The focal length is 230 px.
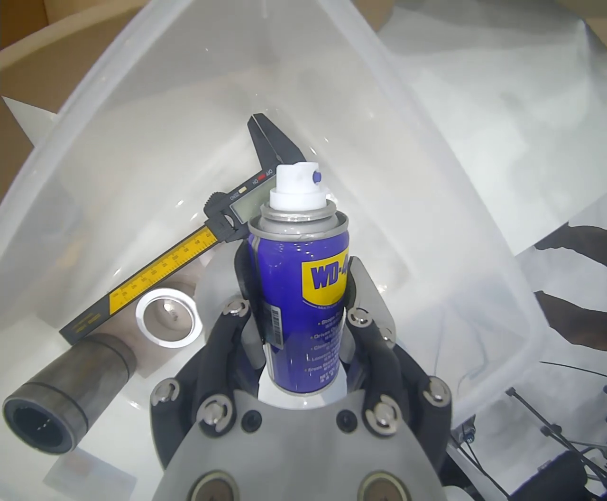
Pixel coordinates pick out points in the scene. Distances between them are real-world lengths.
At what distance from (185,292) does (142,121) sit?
12.3 centimetres

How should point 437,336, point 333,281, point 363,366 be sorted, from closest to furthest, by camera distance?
point 363,366
point 333,281
point 437,336

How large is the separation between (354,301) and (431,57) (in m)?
0.181

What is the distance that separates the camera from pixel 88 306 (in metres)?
0.173

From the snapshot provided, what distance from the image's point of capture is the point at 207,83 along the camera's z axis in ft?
0.470

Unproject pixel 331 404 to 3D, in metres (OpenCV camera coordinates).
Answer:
(0.009, 0.040, 0.063)

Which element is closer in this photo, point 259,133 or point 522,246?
point 259,133

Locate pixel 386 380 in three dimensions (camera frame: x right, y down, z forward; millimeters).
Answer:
(27, 37, 69)

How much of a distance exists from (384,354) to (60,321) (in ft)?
0.807

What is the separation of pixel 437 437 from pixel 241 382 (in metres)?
0.063

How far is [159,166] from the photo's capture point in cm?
15.4

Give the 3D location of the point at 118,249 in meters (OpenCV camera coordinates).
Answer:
(-0.136, -0.009, 0.164)

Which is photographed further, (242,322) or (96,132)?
(96,132)

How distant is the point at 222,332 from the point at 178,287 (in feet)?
0.360

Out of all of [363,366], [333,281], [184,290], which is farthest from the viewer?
[184,290]

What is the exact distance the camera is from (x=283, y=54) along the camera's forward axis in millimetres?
142

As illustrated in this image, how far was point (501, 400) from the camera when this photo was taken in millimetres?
1193

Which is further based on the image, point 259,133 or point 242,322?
point 259,133

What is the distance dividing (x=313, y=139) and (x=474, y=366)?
0.872 ft

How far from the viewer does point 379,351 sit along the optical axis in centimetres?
7.9

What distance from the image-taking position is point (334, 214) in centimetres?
10.1

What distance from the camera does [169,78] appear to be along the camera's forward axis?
0.457 feet

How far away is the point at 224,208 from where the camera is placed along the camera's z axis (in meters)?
0.147
